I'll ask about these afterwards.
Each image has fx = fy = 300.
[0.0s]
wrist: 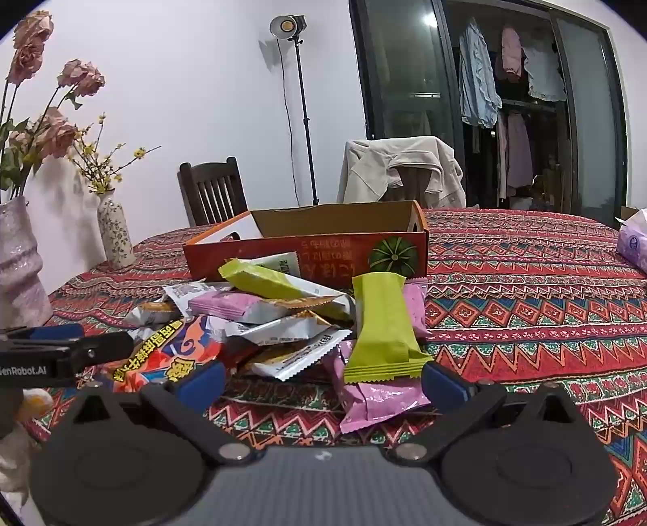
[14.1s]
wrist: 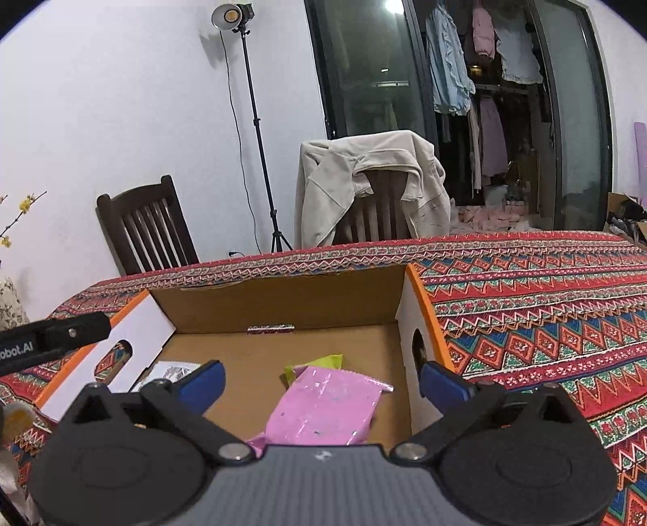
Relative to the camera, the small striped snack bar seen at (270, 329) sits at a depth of 0.35 m.
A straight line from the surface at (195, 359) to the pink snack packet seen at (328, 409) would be 0.21 m long.
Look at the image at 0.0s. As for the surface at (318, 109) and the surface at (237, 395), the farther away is the surface at (318, 109).
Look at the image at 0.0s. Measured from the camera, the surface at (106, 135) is 0.61 m away.
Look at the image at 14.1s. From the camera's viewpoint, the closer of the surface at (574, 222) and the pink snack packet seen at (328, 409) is the pink snack packet seen at (328, 409).
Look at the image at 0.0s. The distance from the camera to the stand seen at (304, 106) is 1.69 m.
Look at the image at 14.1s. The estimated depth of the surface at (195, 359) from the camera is 0.32 m.
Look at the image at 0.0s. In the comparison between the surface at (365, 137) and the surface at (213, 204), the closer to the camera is the surface at (213, 204).
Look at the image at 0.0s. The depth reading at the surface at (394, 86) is 1.74 m.
